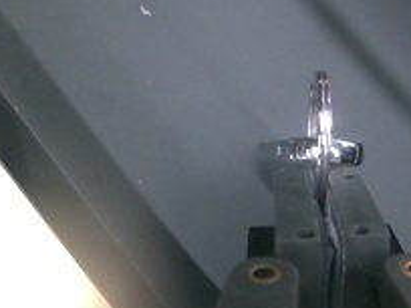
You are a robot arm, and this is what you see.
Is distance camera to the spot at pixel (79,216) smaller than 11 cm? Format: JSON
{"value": false}
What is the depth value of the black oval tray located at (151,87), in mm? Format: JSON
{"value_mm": 157}
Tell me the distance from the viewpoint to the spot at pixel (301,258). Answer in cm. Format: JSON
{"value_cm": 7.8}
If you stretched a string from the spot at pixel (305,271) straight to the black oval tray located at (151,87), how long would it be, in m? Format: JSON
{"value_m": 0.097}
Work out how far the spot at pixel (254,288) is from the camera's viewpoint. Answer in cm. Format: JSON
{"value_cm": 6.8}
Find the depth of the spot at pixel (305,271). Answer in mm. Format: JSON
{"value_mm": 78}
